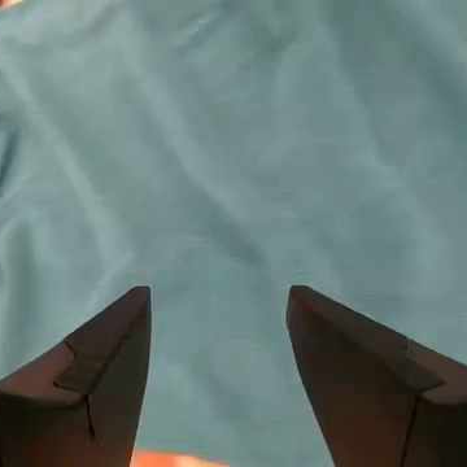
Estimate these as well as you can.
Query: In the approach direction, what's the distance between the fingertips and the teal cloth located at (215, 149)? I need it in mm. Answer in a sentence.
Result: Along the tool axis, the teal cloth located at (215, 149) sits beyond the tool tip by 142 mm.
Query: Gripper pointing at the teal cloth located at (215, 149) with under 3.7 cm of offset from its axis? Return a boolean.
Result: true
